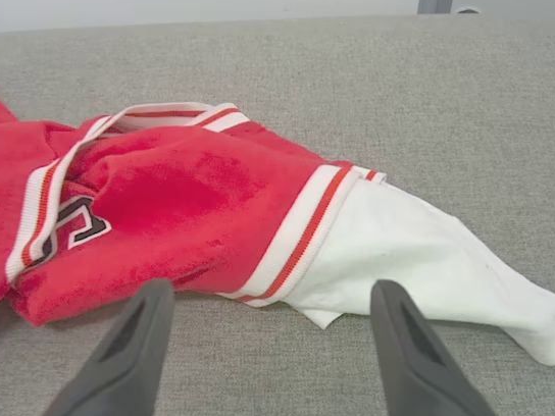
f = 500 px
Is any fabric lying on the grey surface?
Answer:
Yes, there is.
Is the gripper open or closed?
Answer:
It is open.
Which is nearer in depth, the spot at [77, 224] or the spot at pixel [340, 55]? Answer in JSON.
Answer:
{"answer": "spot at [77, 224]"}
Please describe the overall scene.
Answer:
A crumpled red garment with white bands and a black-and-white printed or sewn mark lies on a grey textured surface. A white piece of fabric extends from its striped edge toward the right. Two blurred dark gripper fingers are visible at the bottom of the view.
